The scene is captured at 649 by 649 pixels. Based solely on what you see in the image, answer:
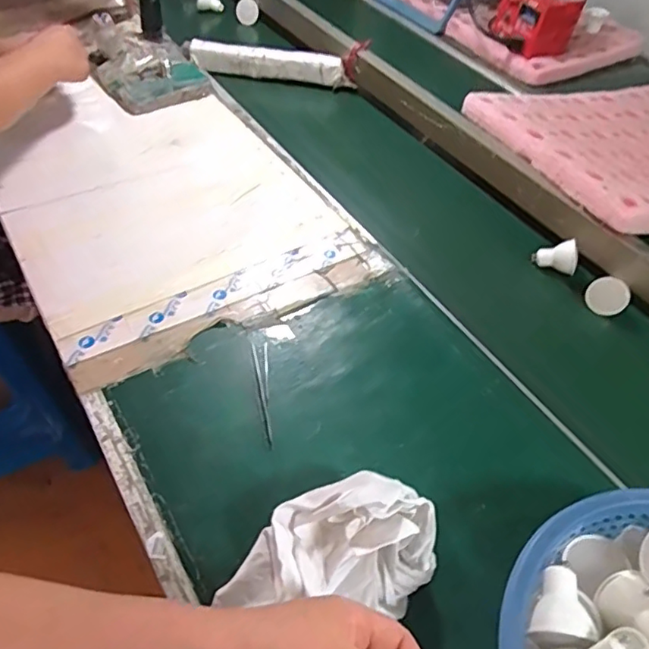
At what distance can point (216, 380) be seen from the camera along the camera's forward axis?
60.3 cm

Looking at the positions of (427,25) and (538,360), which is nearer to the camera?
(538,360)

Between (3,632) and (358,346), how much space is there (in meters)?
0.436

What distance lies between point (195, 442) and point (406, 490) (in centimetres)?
21.5

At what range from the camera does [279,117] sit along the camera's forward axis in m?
1.100

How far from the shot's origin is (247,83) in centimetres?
108.1

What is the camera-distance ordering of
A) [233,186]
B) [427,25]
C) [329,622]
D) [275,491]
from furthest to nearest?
[427,25], [233,186], [275,491], [329,622]

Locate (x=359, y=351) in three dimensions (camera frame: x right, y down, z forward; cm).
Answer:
(4.0, 3.1, 65.0)

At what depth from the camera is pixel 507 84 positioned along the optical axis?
118.5cm

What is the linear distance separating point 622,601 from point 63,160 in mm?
845

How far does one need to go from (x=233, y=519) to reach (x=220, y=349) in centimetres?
19.8

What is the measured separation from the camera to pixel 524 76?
1.136m

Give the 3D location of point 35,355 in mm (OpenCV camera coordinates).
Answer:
(-528, 56, 1035)

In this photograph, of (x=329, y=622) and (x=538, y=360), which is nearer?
(x=329, y=622)

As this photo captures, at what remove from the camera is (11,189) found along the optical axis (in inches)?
30.71

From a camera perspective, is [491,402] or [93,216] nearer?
[491,402]

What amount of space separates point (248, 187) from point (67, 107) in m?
0.352

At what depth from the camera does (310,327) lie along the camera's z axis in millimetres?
667

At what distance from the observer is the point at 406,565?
0.460 metres

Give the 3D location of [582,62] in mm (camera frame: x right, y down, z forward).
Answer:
(520, -528, 1143)

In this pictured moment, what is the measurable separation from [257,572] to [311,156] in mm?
772

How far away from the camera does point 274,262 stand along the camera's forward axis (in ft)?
2.405

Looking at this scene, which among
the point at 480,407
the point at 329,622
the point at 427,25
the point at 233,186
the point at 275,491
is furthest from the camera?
the point at 427,25
